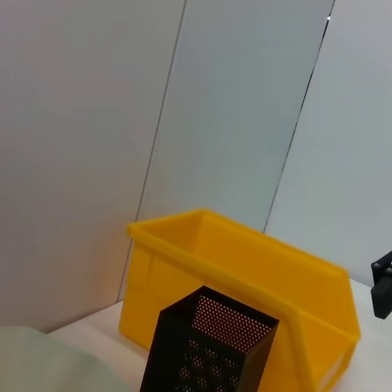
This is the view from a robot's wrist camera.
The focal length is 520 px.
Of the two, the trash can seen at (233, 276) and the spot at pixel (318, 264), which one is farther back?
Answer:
the spot at pixel (318, 264)
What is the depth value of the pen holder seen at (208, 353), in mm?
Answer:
365 millimetres
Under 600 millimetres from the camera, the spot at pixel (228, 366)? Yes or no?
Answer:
yes
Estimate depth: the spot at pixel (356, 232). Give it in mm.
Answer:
881 millimetres
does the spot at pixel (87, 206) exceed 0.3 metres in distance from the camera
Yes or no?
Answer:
yes
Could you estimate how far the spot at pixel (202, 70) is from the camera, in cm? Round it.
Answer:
58 centimetres
